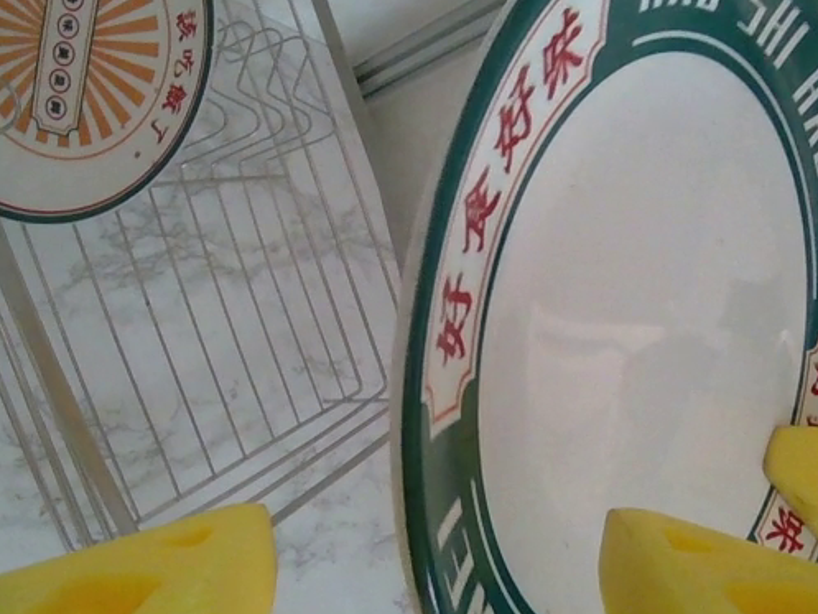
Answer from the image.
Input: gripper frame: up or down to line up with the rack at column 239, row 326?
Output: down
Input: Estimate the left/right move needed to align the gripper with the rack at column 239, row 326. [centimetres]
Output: left: 15.6 cm
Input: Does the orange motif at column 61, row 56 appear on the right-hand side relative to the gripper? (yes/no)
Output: no
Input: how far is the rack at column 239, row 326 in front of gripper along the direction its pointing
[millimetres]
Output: 364 mm
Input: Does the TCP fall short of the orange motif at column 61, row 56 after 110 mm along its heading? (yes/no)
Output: yes
